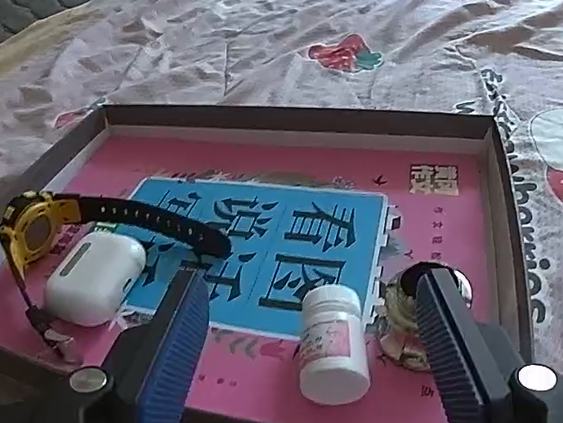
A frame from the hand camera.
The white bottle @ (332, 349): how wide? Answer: 25mm
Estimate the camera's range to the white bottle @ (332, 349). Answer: 179mm
